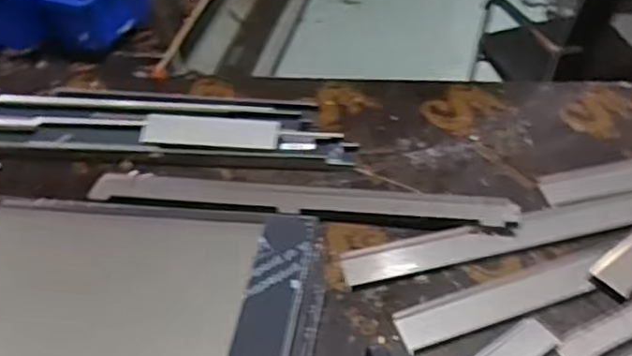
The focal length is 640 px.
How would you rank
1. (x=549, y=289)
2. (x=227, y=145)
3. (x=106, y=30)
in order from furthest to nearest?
(x=106, y=30) → (x=227, y=145) → (x=549, y=289)

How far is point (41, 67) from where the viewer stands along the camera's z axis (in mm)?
1439

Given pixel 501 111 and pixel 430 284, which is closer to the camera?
pixel 430 284

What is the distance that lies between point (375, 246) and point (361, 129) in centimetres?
27.7

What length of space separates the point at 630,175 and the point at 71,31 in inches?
44.90

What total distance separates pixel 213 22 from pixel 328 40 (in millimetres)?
557

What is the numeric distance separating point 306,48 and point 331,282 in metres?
1.733

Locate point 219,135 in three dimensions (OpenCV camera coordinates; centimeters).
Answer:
(-17.4, -7.5, 122.0)

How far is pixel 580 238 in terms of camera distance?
1014mm

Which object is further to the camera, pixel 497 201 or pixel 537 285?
pixel 497 201

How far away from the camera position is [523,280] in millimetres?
975

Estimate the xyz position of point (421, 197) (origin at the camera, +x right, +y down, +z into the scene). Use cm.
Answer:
(18.7, 3.4, 111.8)

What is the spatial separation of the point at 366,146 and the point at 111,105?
1.597 ft

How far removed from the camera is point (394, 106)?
1.297 meters

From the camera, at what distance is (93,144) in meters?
1.199

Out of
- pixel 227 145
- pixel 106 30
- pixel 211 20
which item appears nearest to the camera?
pixel 227 145

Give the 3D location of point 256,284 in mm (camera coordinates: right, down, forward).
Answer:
(-75, 136, 820)

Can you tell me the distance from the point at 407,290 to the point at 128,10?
0.890 meters

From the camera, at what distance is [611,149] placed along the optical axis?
46.31 inches

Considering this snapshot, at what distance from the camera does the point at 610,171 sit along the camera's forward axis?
1.122 m

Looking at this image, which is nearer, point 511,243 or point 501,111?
point 511,243

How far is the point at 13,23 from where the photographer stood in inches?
56.14

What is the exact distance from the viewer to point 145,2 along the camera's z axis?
1514mm
